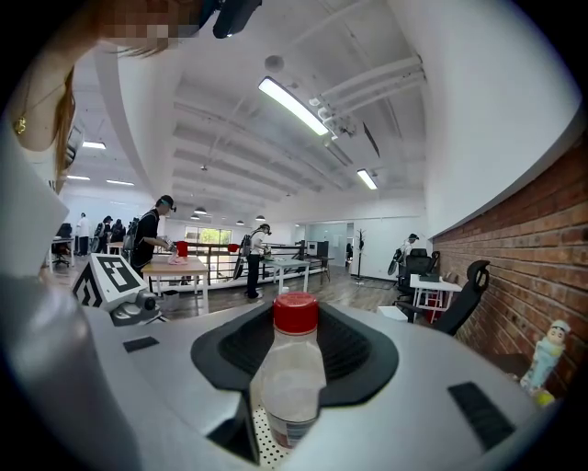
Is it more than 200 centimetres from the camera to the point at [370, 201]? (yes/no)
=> yes
